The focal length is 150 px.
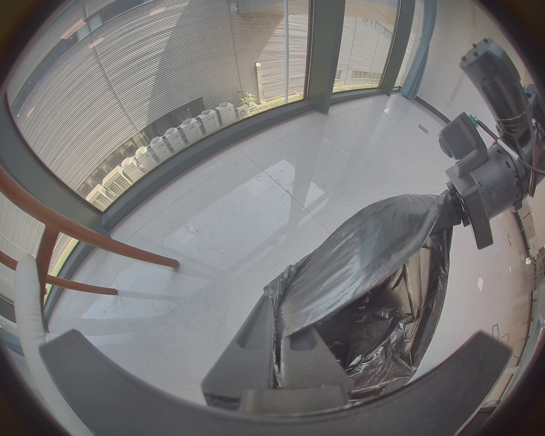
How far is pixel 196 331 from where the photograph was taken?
0.333m

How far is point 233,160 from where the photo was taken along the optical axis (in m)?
0.603

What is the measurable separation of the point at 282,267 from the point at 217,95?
73.8 centimetres

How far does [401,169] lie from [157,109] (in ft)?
3.830

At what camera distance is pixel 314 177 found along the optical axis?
56.2 centimetres

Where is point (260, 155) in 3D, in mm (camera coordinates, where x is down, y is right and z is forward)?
(-277, -51, 613)

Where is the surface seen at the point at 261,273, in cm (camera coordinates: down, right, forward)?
(16.0, -3.1, 41.3)

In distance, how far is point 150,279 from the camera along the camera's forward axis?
1.283 ft

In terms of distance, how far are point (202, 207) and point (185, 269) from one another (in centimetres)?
22.4

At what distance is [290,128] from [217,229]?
641 mm

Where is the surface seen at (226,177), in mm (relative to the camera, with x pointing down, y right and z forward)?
(-164, -179, 562)

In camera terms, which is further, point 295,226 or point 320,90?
point 320,90

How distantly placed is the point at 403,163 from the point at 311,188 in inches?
25.30

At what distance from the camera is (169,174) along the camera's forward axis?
543mm

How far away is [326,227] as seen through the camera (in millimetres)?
475

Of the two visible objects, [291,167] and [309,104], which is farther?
[309,104]

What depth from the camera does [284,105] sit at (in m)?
0.745

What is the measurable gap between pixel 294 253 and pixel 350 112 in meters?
1.089

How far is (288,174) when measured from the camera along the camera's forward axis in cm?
56.5

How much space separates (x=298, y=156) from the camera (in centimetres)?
61.3

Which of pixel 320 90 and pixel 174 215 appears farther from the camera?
pixel 320 90
